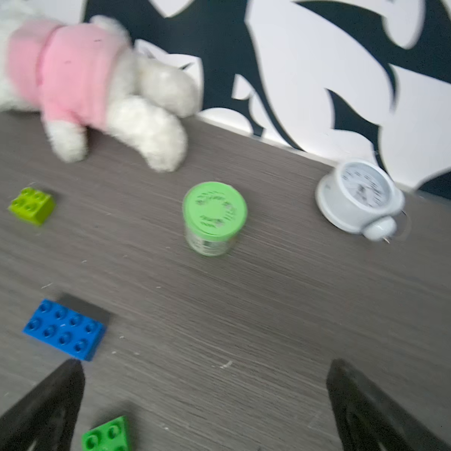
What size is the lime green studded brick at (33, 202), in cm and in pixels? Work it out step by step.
True size: about 3.6 cm
Edges: (24, 220), (39, 191)
Size in pixels = sqrt((39 - 24)^2 + (220 - 191)^2) = 33 px
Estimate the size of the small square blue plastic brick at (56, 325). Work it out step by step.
True size: about 6.6 cm
Edges: (33, 314), (98, 345)
Size in pixels = sqrt((98 - 33)^2 + (345 - 314)^2) = 72 px
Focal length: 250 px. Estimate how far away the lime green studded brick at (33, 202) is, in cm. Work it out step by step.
Depth = focal length * true size / size in pixels = 250 * 3.6 / 33 = 27.3 cm
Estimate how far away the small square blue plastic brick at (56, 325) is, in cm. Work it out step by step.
Depth = focal length * true size / size in pixels = 250 * 6.6 / 72 = 22.9 cm
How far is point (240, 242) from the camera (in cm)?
31.9
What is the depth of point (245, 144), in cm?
41.8
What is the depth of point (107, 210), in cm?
32.1
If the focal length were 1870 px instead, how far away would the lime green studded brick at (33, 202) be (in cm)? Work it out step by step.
Depth = focal length * true size / size in pixels = 1870 * 3.6 / 33 = 204.0 cm
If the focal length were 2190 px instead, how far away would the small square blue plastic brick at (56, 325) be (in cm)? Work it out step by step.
Depth = focal length * true size / size in pixels = 2190 * 6.6 / 72 = 200.8 cm
